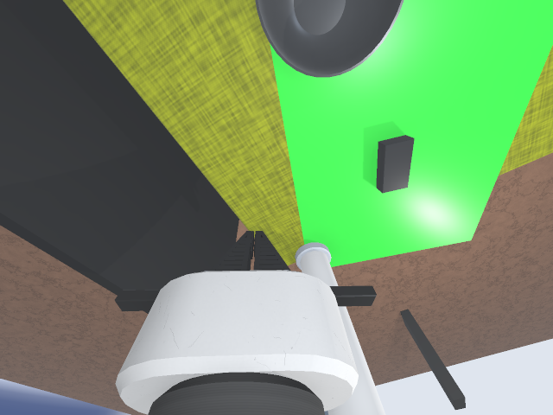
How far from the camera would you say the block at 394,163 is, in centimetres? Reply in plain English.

Relative to the camera, the block at 394,163 sits at a depth of 38.2 cm.

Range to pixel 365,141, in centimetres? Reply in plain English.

In this image, the depth of pixel 365,141 is roughly 38.4 cm.

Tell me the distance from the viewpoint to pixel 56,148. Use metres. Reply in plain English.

The camera sees pixel 56,148 at a depth of 0.347 m.

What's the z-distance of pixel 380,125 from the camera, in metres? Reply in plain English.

The distance between the lens and pixel 380,125 is 0.370 m.

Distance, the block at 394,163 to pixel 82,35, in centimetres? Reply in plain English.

The actual distance between the block at 394,163 and pixel 82,35 is close to 82.7 cm.

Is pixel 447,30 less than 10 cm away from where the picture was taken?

no

